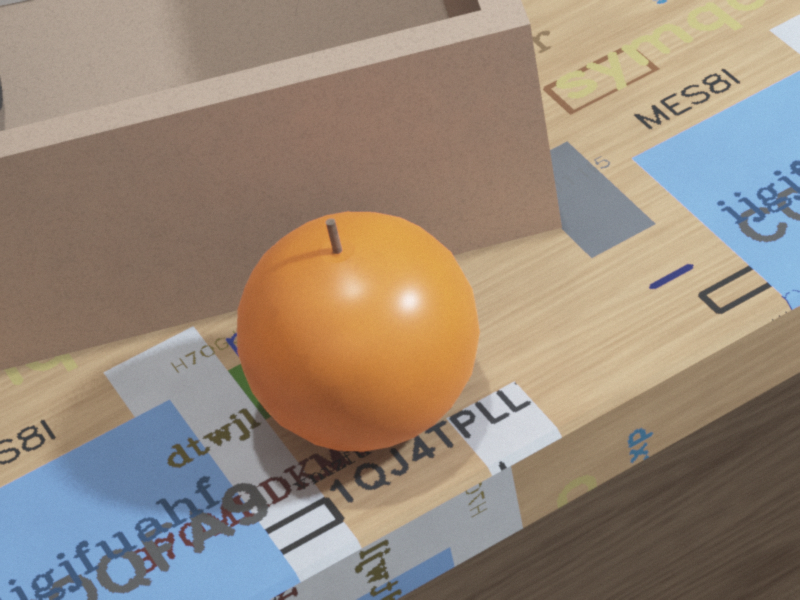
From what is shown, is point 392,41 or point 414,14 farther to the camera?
point 414,14

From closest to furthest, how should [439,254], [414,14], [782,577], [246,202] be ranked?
1. [439,254]
2. [246,202]
3. [414,14]
4. [782,577]

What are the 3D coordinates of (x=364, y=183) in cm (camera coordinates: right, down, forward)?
(-1.0, -3.2, 63.4)

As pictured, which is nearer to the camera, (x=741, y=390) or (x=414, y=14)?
(x=741, y=390)

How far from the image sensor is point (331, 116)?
2.020 ft

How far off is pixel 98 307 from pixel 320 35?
140mm

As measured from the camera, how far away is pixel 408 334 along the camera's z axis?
1.876 feet

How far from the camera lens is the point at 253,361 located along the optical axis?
58.5cm

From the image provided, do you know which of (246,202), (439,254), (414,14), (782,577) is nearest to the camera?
(439,254)

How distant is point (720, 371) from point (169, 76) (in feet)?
0.714

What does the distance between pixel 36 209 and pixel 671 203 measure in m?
0.182

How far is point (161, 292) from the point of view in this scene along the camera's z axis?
0.647m

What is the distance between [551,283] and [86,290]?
0.131 m

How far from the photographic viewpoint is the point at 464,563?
4.574ft

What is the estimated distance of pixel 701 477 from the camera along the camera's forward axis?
1412 mm

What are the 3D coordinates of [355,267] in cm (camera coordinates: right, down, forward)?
(-1.1, -0.8, 57.6)

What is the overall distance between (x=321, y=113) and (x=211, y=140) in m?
0.031

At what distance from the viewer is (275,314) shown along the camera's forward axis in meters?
0.577

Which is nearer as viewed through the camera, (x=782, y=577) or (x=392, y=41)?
(x=392, y=41)

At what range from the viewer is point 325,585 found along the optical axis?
590mm

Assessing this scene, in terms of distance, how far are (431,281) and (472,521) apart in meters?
0.070

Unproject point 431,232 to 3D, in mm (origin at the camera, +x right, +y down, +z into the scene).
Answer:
(9, -19, 651)

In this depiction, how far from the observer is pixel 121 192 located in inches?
24.40
